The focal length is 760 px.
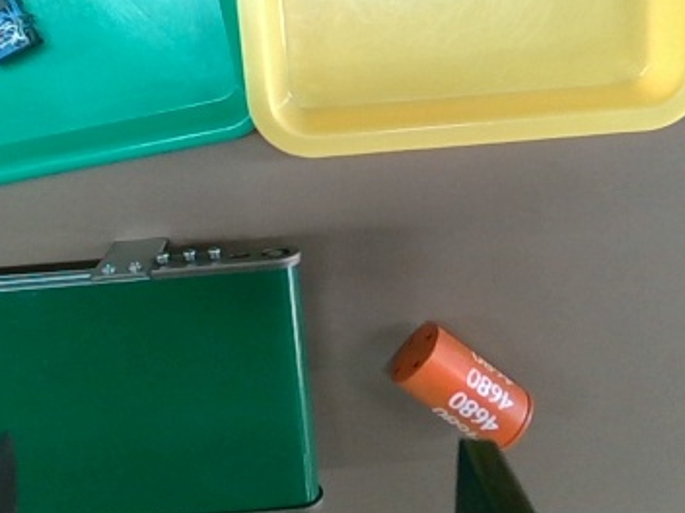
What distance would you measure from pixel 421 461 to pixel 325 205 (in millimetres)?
194

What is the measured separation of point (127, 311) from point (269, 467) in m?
0.125

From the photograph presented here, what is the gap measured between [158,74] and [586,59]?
256 millimetres

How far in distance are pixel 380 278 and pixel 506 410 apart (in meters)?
0.111

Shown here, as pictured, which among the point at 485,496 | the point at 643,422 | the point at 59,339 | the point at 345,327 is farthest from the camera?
the point at 643,422

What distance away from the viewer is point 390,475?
21.10 inches

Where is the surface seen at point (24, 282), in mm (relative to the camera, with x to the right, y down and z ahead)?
(-181, 15, 419)

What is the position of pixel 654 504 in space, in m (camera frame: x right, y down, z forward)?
(0.215, 0.170, 0.553)

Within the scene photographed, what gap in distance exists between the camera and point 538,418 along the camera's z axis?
527 millimetres

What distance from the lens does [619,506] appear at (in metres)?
0.552

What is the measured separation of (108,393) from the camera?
0.430 m

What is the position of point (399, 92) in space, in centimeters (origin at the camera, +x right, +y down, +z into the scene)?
(3.4, -9.9, 45.0)

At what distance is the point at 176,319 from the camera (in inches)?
16.45

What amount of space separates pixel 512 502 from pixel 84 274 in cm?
34.2

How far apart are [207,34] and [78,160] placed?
10.7 centimetres

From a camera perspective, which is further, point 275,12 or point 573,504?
point 573,504

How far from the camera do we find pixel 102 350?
42.1cm

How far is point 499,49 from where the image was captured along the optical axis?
44.4 centimetres

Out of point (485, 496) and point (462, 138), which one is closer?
point (485, 496)

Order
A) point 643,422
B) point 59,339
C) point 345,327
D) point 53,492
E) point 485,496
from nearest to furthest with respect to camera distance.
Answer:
point 485,496
point 59,339
point 53,492
point 345,327
point 643,422

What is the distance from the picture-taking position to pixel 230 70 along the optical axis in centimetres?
43.8

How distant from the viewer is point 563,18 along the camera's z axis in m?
0.440
